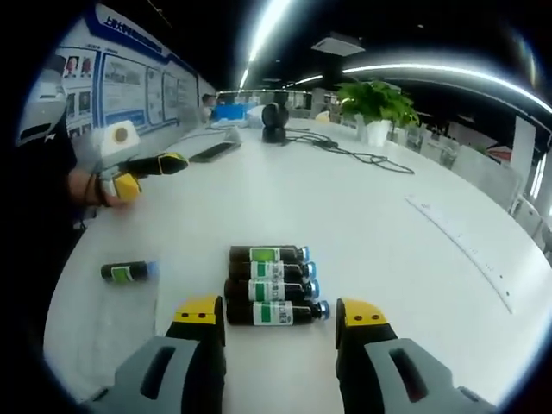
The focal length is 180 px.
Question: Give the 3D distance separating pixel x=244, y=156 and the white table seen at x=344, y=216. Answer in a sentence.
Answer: The white table seen at x=344, y=216 lies at a distance from pixel x=244, y=156 of about 12.8 inches.

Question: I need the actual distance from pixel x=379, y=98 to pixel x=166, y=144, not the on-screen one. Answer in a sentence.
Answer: The distance separating pixel x=379, y=98 and pixel x=166, y=144 is roughly 138.3 inches.

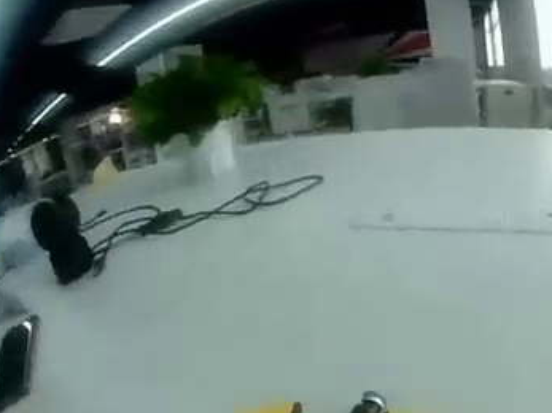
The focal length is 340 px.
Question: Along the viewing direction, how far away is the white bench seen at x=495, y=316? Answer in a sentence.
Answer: The estimated depth of the white bench seen at x=495, y=316 from the camera is 7.9 inches.

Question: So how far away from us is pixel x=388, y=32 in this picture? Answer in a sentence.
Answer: Pixel x=388, y=32 is at a depth of 180.9 inches.

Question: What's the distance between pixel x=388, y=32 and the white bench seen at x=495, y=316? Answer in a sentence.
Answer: The straight-line distance between pixel x=388, y=32 and the white bench seen at x=495, y=316 is 214.1 inches.

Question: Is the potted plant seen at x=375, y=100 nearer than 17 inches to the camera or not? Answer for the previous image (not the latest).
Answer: Nope

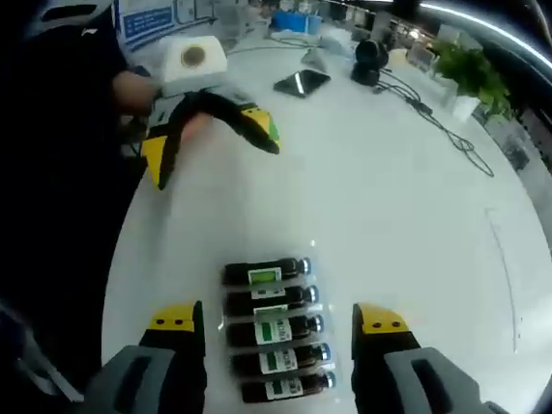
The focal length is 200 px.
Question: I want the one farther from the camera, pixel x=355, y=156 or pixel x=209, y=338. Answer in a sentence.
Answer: Between pixel x=355, y=156 and pixel x=209, y=338, the object deeper in the scene is pixel x=355, y=156.

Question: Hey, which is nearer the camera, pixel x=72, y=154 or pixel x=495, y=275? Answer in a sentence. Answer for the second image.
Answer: Measured from the camera, the closer of pixel x=72, y=154 and pixel x=495, y=275 is pixel x=495, y=275.

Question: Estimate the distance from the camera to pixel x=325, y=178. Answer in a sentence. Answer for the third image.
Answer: The scene depth at pixel x=325, y=178 is 9.4 inches.

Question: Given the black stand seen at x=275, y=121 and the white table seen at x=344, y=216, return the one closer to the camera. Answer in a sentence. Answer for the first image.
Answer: Of the black stand seen at x=275, y=121 and the white table seen at x=344, y=216, the lower depth value goes to the white table.

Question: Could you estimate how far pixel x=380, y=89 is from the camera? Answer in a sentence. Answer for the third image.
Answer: Relative to the camera, pixel x=380, y=89 sits at a depth of 18.2 inches.

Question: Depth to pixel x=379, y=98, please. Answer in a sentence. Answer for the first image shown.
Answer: By my estimate, pixel x=379, y=98 is 21.4 inches from the camera.

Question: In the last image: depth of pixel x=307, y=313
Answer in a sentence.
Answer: The distance from the camera to pixel x=307, y=313 comes out to 5.3 inches.

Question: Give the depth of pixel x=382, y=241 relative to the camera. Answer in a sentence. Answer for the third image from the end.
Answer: By my estimate, pixel x=382, y=241 is 7.4 inches from the camera.

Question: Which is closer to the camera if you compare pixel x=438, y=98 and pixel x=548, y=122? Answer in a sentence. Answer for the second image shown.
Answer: The nearer to the camera, of pixel x=438, y=98 and pixel x=548, y=122, is pixel x=438, y=98.

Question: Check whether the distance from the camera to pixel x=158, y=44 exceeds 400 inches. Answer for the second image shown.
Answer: Nope

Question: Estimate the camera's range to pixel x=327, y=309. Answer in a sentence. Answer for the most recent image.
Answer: The scene depth at pixel x=327, y=309 is 6.1 inches.

